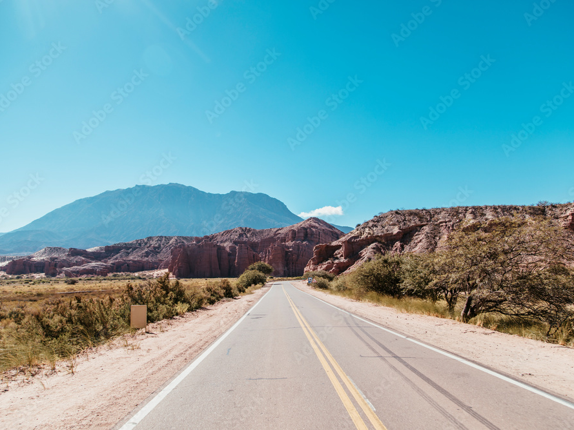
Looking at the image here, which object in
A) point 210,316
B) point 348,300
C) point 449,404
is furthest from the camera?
point 348,300

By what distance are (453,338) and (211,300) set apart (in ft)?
61.3

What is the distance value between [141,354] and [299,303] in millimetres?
14464

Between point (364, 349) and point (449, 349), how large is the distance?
2171mm

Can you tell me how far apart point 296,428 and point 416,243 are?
185 feet

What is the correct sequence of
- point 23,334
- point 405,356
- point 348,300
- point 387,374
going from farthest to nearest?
point 348,300 > point 23,334 > point 405,356 > point 387,374

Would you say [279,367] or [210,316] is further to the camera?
[210,316]

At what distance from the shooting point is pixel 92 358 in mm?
7403

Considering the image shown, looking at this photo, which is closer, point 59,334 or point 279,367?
point 279,367

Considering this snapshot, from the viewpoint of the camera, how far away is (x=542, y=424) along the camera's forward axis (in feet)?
12.1

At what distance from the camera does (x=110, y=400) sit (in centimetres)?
455

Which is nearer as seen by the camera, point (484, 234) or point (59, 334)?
point (59, 334)

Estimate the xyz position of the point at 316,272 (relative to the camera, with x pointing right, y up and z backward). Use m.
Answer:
(6.41, -12.60, -65.77)

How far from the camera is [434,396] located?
453 cm

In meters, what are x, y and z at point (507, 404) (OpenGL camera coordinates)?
(3.08, -2.66, -4.28)

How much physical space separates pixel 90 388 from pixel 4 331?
651cm

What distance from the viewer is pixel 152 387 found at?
5088mm

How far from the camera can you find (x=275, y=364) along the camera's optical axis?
634 cm

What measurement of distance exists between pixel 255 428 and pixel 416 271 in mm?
16632

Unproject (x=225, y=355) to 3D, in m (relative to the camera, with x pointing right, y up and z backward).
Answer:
(-1.48, -3.39, -7.21)

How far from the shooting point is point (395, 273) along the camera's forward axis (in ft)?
73.0

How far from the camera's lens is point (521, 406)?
4.22 meters

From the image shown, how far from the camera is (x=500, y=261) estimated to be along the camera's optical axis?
11.3m
